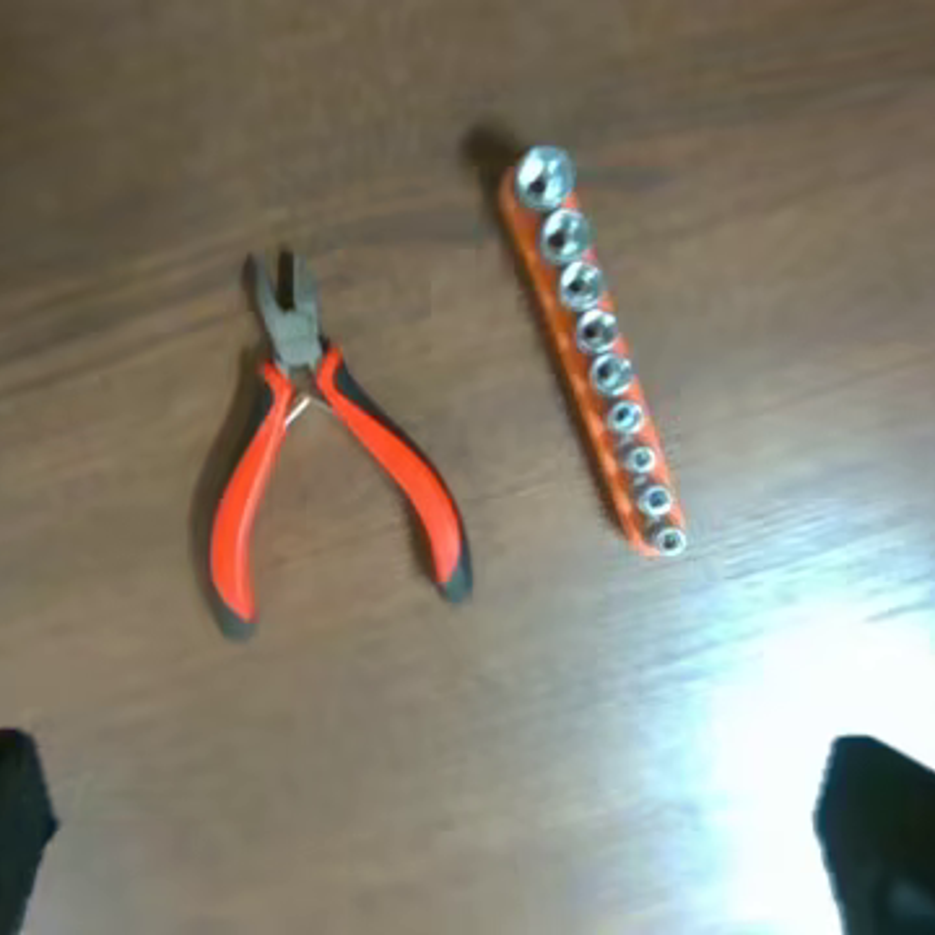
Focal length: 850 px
Q: What's the z-distance of the pliers at 307,354 from the camera? Use a full sentence.
A: Along the camera's viewing axis, the pliers at 307,354 is 24.2 centimeters out.
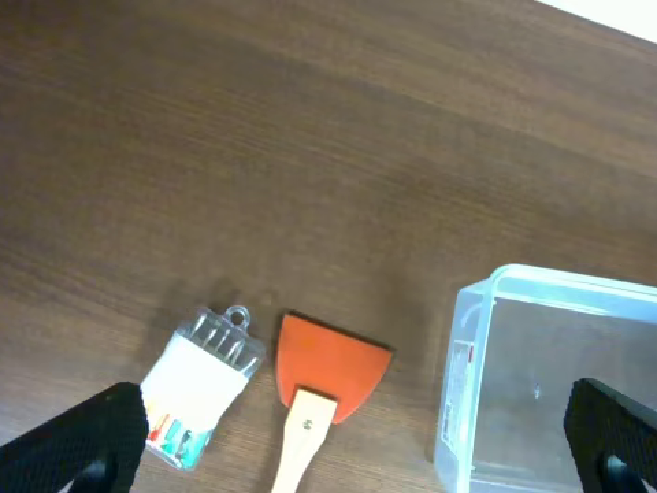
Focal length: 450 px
Q: What's the z-distance of the wooden handle at 311,412 from the camera? Use a full sentence.
A: Along the camera's viewing axis, the wooden handle at 311,412 is 35.5 centimeters out.
